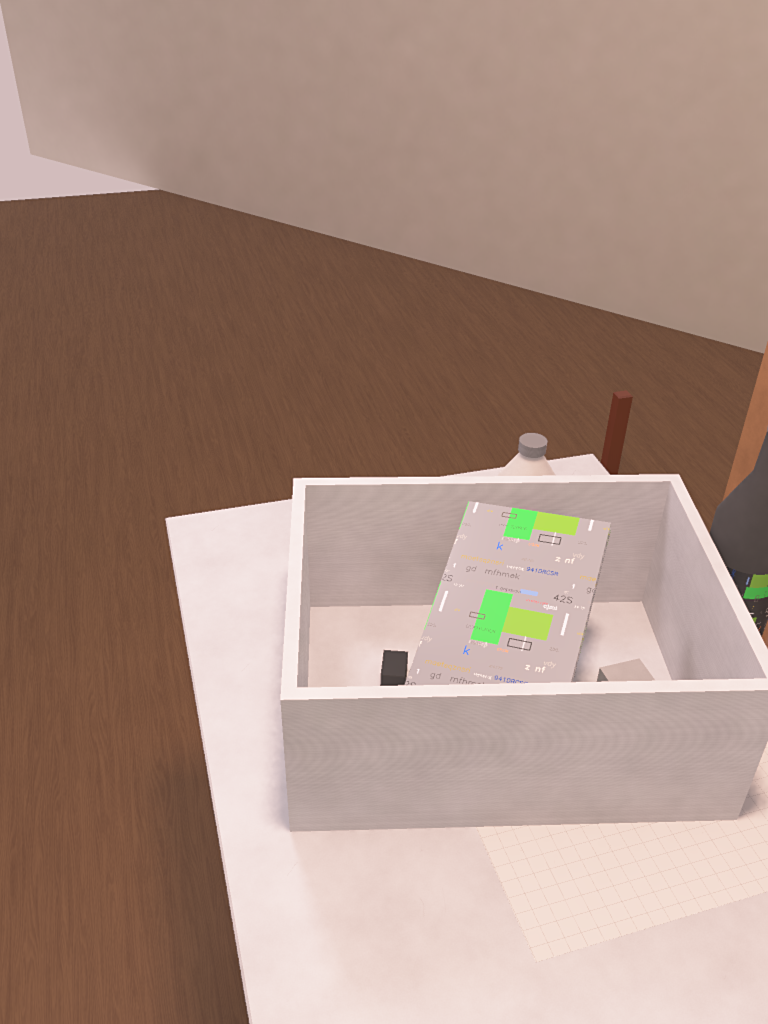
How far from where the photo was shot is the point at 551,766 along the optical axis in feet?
2.628

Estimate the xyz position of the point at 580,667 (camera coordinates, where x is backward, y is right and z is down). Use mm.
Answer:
(-1001, 206, 163)

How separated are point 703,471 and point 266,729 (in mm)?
2339

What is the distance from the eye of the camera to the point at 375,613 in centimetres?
106.3

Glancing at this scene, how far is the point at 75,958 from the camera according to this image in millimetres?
1696

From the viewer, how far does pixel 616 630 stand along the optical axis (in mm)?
1047

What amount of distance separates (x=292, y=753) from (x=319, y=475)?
2162 millimetres

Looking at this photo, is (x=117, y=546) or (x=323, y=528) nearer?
(x=323, y=528)

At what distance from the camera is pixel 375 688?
750 millimetres

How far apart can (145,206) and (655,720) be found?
15.028 ft

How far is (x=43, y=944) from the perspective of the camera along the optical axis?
171.6 cm

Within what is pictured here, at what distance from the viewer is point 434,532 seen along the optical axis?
1.013 meters

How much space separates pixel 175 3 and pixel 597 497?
4.231 meters

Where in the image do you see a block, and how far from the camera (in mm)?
(394, 668), 961 mm

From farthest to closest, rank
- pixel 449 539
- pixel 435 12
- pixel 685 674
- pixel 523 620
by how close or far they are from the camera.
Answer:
pixel 435 12 → pixel 449 539 → pixel 685 674 → pixel 523 620

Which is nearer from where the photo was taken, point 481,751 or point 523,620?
point 481,751

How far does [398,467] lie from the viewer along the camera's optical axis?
2.956 metres

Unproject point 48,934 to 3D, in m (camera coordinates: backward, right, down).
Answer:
(-1.731, -0.608, 0.765)
